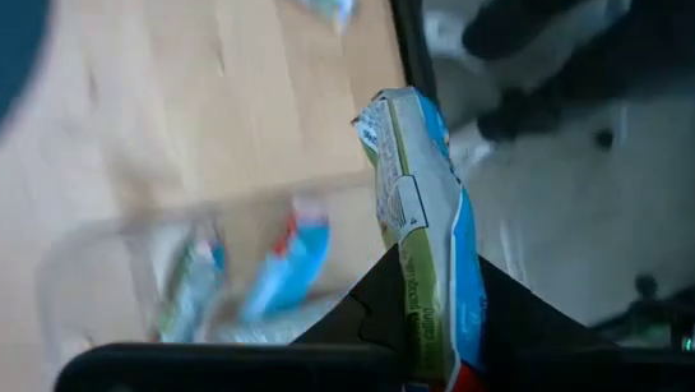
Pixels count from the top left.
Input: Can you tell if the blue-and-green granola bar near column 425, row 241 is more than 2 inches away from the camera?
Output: yes
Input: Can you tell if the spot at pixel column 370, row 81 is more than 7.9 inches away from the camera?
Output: yes
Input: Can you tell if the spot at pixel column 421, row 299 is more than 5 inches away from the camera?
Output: no
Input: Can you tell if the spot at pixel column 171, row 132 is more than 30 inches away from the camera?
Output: no
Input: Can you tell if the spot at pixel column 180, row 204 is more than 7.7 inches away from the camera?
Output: yes
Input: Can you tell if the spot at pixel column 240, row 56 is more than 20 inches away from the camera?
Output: no
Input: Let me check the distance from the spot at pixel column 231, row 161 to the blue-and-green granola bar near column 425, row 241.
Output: approx 10.2 inches
